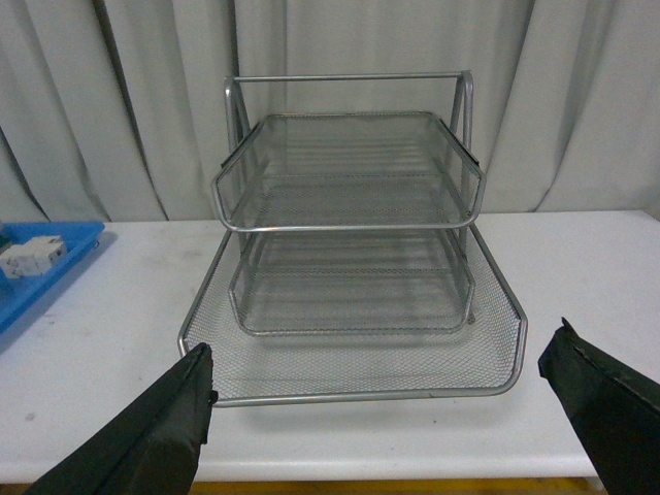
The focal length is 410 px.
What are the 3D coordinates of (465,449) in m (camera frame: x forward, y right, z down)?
(0.363, 0.120, 0.175)

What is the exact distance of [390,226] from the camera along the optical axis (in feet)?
1.268

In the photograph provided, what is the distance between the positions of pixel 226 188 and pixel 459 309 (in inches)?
12.84

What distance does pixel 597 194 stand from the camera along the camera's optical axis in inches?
28.15

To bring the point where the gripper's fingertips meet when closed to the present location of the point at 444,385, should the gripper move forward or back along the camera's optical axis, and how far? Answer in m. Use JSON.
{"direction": "forward", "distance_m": 0.221}

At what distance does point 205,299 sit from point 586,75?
628mm

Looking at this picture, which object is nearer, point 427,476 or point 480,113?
point 427,476

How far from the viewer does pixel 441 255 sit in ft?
2.080

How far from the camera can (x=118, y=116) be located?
639 mm

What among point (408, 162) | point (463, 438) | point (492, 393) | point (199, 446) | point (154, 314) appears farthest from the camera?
point (408, 162)

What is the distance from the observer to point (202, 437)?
9.1 centimetres

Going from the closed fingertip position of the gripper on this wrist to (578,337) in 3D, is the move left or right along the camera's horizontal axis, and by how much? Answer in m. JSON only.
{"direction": "right", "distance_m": 0.048}

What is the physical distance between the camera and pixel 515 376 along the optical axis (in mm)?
302

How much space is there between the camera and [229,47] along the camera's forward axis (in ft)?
1.933

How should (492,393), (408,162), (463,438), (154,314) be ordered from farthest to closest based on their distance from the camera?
(408,162), (154,314), (463,438), (492,393)

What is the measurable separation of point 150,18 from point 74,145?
25.2 cm

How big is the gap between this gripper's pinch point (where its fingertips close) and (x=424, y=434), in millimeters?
324

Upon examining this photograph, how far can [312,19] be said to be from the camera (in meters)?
0.574

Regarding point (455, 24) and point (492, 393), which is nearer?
point (492, 393)

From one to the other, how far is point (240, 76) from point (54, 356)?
1.456 feet

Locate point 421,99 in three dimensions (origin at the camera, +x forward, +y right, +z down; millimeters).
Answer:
(640, 142, -239)

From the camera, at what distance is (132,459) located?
67 mm

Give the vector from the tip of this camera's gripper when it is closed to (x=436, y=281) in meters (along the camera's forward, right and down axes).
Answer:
(0.485, 0.144, 0.018)

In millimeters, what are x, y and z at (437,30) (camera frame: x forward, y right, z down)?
(580, 153, -316)

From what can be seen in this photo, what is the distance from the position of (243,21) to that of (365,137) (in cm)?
24.7

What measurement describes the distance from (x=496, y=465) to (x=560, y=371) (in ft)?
1.022

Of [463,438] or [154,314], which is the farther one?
[154,314]
